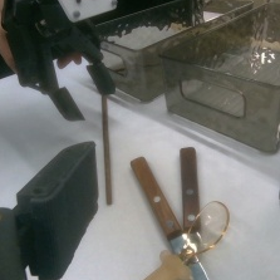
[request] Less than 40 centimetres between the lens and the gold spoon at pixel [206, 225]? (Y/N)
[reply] Y
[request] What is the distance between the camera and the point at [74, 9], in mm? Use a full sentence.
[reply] The camera is separated from the point at [74, 9] by 244 millimetres.
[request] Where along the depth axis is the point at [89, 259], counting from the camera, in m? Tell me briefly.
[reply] The point at [89, 259] sits 0.210 metres from the camera.
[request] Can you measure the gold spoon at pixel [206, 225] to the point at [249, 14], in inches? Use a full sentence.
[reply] A straight line from the gold spoon at pixel [206, 225] to the point at [249, 14] would be 13.6 inches long.
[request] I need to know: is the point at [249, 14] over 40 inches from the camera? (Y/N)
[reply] N
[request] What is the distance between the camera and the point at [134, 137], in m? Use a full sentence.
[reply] The distance between the lens and the point at [134, 137] is 0.324 metres.
